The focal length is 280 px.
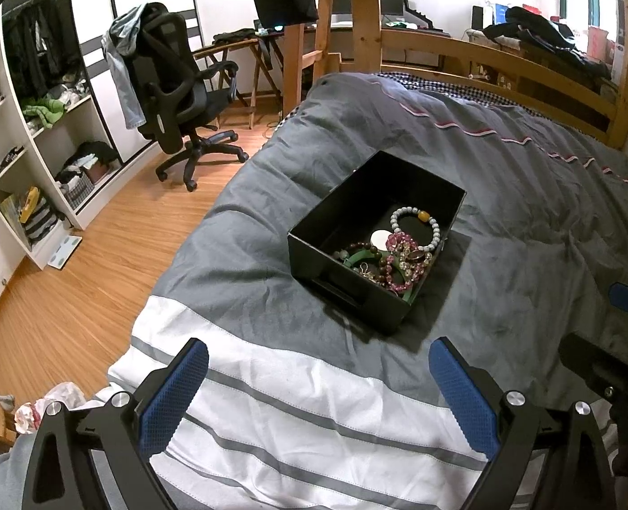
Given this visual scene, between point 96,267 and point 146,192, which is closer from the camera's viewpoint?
point 96,267

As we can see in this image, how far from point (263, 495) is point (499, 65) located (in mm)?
1168

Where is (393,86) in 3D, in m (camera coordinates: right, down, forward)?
(0.184, -0.402, 0.548)

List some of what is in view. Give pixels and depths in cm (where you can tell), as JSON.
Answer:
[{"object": "black open box", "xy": [345, 202], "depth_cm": 28.9}, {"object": "white disc", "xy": [380, 238], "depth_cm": 30.9}, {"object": "amber bead", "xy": [423, 216], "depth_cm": 32.4}, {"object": "wooden floor", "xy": [63, 290]}, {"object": "green bangle", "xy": [359, 259]}, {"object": "black office chair", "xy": [175, 102], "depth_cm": 107.7}]

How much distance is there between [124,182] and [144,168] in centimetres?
18.7

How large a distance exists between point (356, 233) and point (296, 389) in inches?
7.53

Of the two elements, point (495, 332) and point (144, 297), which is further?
point (144, 297)

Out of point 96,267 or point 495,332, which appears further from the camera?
point 96,267

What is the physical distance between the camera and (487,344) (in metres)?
0.215

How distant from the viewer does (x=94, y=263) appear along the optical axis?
113.4 centimetres

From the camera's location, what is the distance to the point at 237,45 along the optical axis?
1.398 meters

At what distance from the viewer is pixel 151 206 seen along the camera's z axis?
54.24 inches

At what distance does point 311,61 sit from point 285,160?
623 mm

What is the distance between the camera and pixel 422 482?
140 millimetres

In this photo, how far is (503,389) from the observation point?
183 millimetres

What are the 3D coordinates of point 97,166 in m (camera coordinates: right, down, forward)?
(-1.594, -0.669, 1.503)

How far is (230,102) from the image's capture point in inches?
54.71

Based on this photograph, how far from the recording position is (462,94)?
2.295 feet
